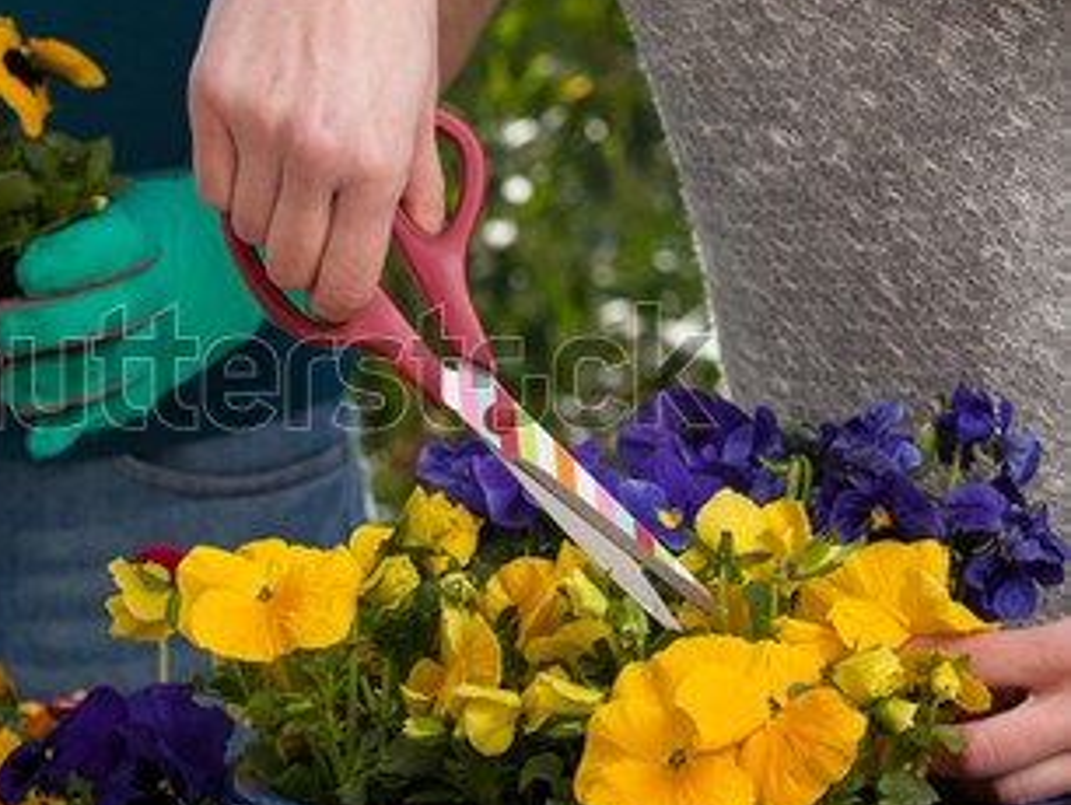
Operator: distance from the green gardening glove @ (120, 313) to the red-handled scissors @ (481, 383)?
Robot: Best guess: 1.3 feet.
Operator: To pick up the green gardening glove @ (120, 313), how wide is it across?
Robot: Just about 0.4 feet.
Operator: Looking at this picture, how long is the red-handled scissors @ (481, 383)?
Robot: Approximately 0.7 feet.
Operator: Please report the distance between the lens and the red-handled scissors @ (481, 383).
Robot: The depth is 4.3 feet.
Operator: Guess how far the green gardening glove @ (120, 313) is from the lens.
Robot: It's about 5.5 feet away.
